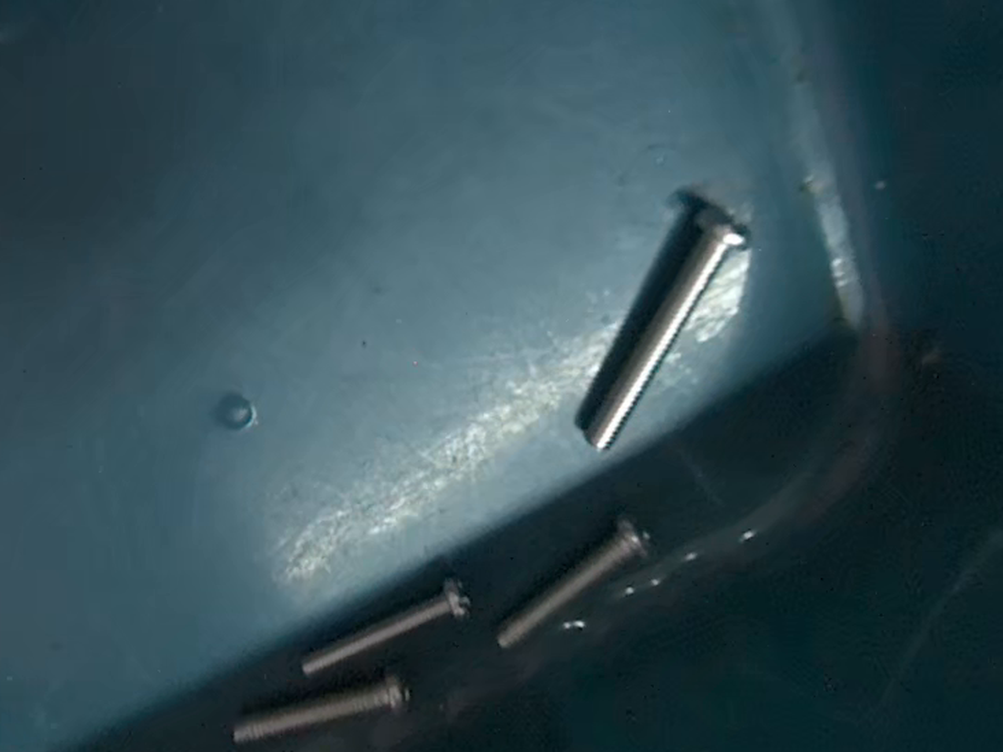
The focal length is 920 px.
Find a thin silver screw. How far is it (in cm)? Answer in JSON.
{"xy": [361, 702], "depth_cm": 17.8}
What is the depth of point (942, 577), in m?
0.149
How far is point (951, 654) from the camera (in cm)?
14.3
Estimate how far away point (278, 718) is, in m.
0.178
